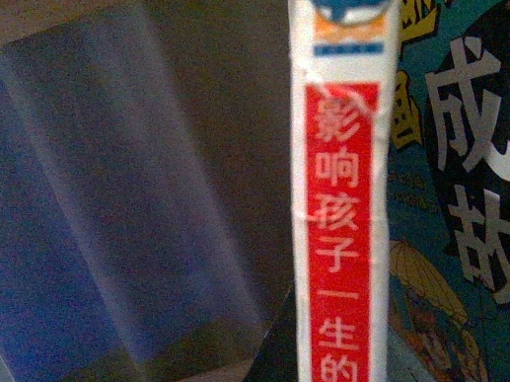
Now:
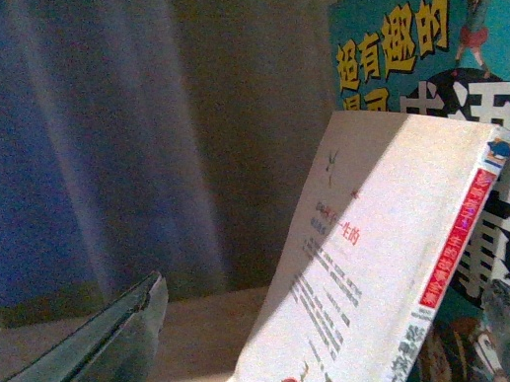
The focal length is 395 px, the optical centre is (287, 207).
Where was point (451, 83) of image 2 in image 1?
[507, 23]
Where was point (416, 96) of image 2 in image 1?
[450, 65]
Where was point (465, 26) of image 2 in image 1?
out of view
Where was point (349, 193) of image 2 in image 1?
hidden
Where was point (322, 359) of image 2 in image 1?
out of view
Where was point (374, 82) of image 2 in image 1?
hidden
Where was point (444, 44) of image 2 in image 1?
out of view
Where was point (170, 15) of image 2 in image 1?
[164, 57]
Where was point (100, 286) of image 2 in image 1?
[132, 358]
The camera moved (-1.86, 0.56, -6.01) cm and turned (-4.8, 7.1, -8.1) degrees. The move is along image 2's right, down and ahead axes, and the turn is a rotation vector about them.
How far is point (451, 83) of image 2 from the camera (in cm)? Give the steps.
Same point in image 1: (507, 23)
Lens distortion: small
With the camera's turn undone = (507, 23) rotated by (4.8, -7.1, 8.1) degrees = (479, 24)
Parallax in y = 24 - 83 = -59 px
Pixels from centre = 24 - 207 = -183 px
Depth = (focal length * move down - pixels from centre * move ahead) / parallax = (395 * 0.56 - (-183) * (-6.01)) / (-59) = (221.2 - 1099.83) / (-59) = -878.63 / (-59) = 14.9 cm
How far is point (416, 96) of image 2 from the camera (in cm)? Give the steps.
Same point in image 1: (450, 65)
Lens distortion: small
With the camera's turn undone = (450, 65) rotated by (4.8, -7.1, 8.1) degrees = (419, 55)
Parallax in y = 55 - 96 = -41 px
Pixels from centre = 55 - 207 = -152 px
Depth = (focal length * move down - pixels from centre * move ahead) / parallax = (395 * 0.56 - (-152) * (-6.01)) / (-41) = (221.2 - 913.52) / (-41) = -692.32 / (-41) = 16.9 cm
